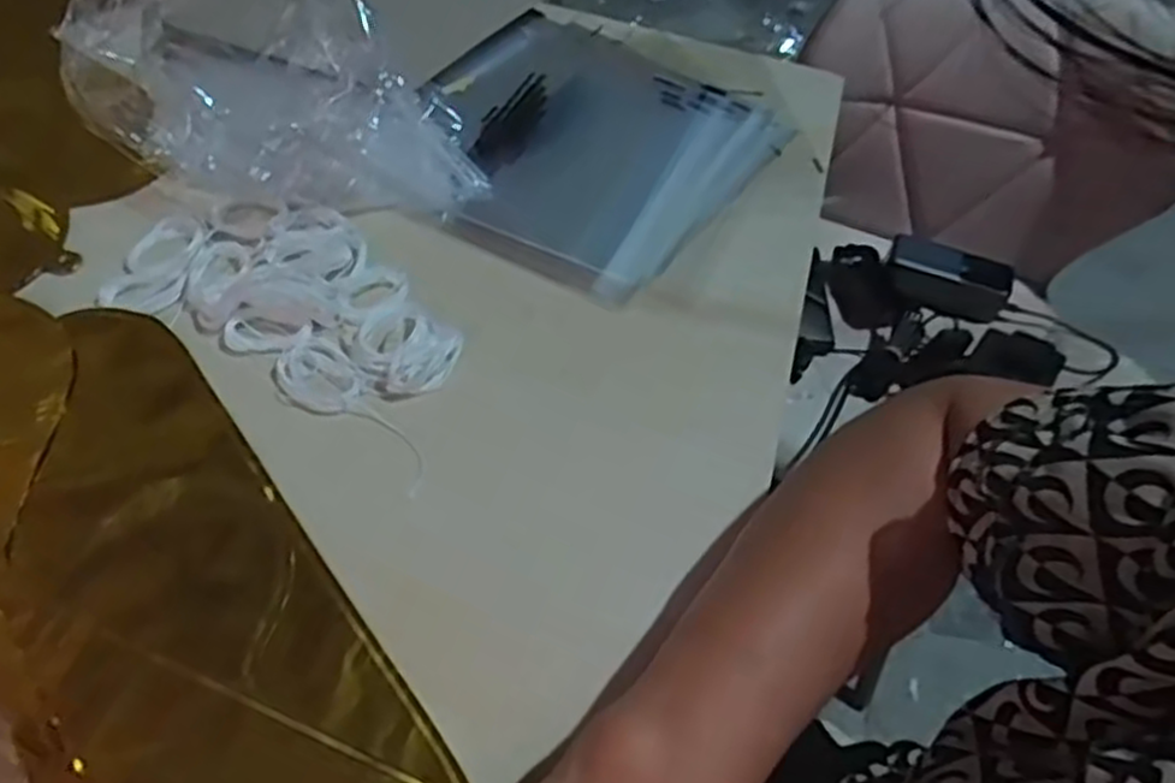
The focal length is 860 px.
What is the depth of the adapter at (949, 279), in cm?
97.2
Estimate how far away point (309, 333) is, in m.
0.467
